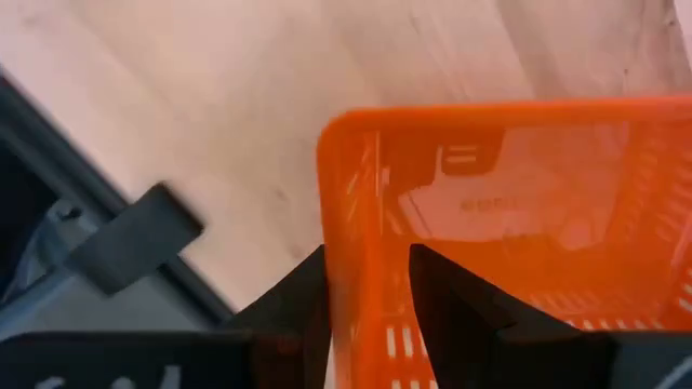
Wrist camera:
Prompt: I'd like to know the distance between the spot at column 95, row 39 and the spot at column 663, row 80.
1) 189 mm
2) 90 mm
Response: 1) 189 mm

Prompt: I'd like to know the distance between the spot at column 79, row 262 and the loose orange basket at column 508, row 216.
1) 20 mm
2) 85 mm
3) 172 mm
4) 42 mm
Response: 3) 172 mm

Prompt: I'd like to know the distance between the spot at column 486, row 243 and the spot at column 236, row 143.
1) 102 mm
2) 756 mm
3) 199 mm
4) 388 mm
Response: 1) 102 mm

Prompt: I'd like to know the distance between the spot at column 514, row 253 and the spot at column 314, row 90.
1) 98 mm
2) 69 mm
3) 48 mm
4) 34 mm
Response: 1) 98 mm

Prompt: What distance is the spot at column 663, row 80 from the camera at?
1) 116 mm
2) 68 mm
Response: 1) 116 mm

Prompt: From this vantage point, how far off is the loose orange basket at column 508, row 216?
1) 74 mm
2) 132 mm
Response: 2) 132 mm

